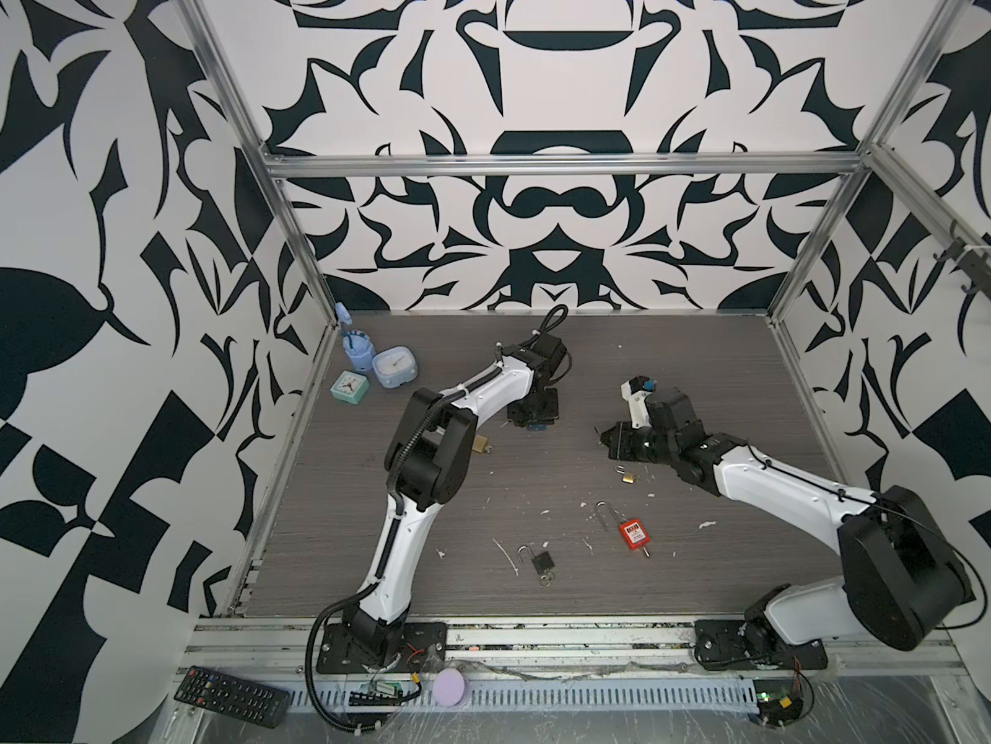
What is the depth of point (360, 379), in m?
1.070
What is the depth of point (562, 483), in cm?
93.8
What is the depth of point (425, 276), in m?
1.198
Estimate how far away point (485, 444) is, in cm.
98.7
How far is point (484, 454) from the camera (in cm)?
97.7
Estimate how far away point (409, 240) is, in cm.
111.9
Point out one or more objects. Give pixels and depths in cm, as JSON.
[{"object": "small black padlock", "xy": [543, 563], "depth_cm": 84.0}, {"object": "red safety padlock", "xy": [632, 531], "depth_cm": 86.1}, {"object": "aluminium frame corner post", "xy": [323, 291], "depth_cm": 119.5}, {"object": "small brass padlock", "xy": [627, 477], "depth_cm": 94.0}, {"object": "blue pen holder", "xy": [360, 349], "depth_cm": 106.5}, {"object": "green small clock", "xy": [348, 386], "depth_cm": 106.0}]
